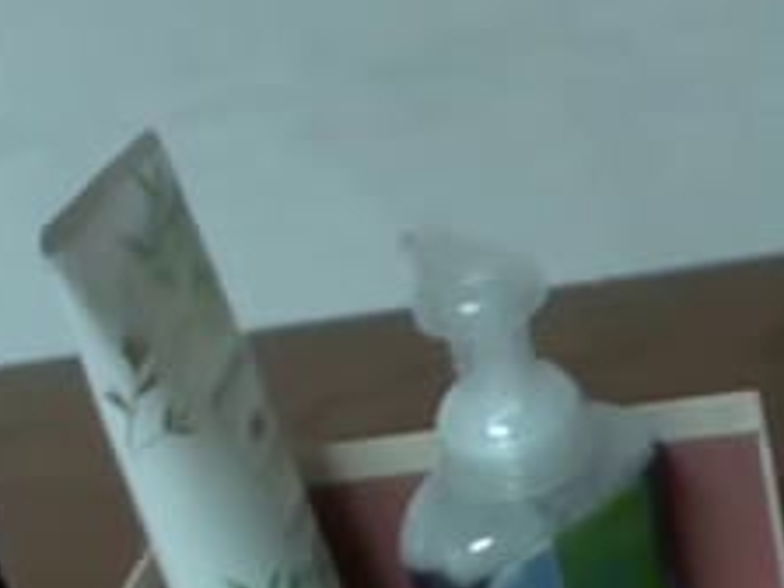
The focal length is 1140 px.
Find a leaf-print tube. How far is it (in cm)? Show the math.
Location: (204, 460)
Endpoints: (138, 506), (289, 449)
Size in pixels = √((289 − 138)² + (506 − 449)²) = 161 px
Physical size ≈ 4.6 cm
Depth = focal length × physical size / size in pixels = 1140 × 4.6 / 161 = 32.6 cm
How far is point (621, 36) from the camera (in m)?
0.584
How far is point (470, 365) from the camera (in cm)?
29.9
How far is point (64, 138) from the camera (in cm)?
64.4
